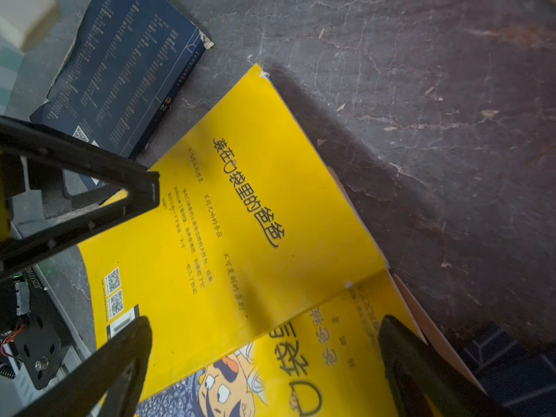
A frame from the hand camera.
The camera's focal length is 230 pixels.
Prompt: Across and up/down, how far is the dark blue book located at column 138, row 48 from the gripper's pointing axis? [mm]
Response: 124 mm left and 111 mm up

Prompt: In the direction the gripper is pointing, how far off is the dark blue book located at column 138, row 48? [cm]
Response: 19.7 cm

